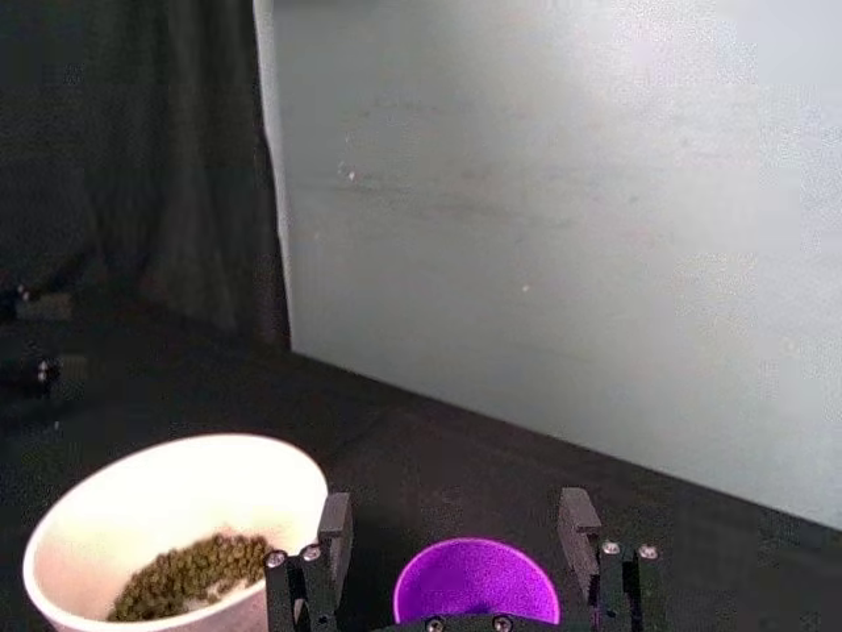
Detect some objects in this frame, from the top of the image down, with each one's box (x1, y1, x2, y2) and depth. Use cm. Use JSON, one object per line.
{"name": "black curtain", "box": [0, 0, 288, 345], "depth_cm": 79.6}
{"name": "white bowl", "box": [22, 434, 328, 632], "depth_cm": 29.1}
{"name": "purple cup", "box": [393, 539, 562, 624], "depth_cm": 23.0}

